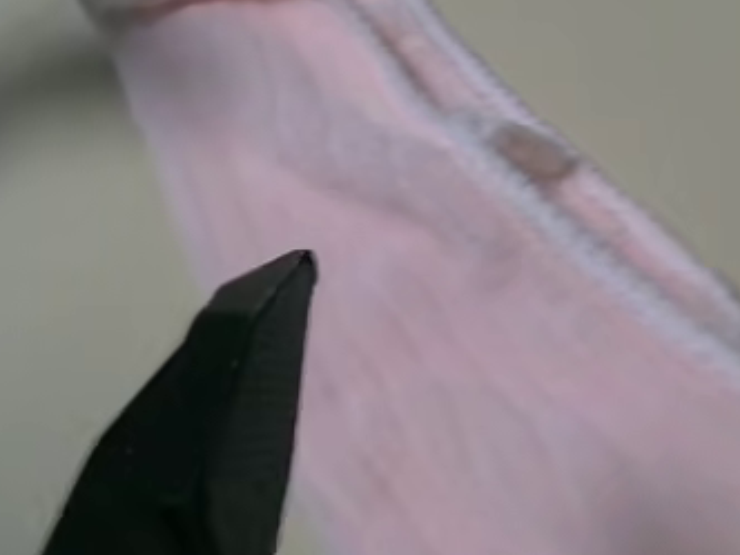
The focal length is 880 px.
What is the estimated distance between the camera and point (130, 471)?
87mm

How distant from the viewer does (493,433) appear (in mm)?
235

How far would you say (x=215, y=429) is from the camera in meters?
0.090

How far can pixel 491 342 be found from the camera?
0.249m

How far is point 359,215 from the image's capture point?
29.0 cm

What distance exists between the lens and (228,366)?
9.8 centimetres

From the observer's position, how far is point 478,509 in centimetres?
22.8

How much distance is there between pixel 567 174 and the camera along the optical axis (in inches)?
10.45

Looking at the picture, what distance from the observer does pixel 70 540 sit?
0.081 m
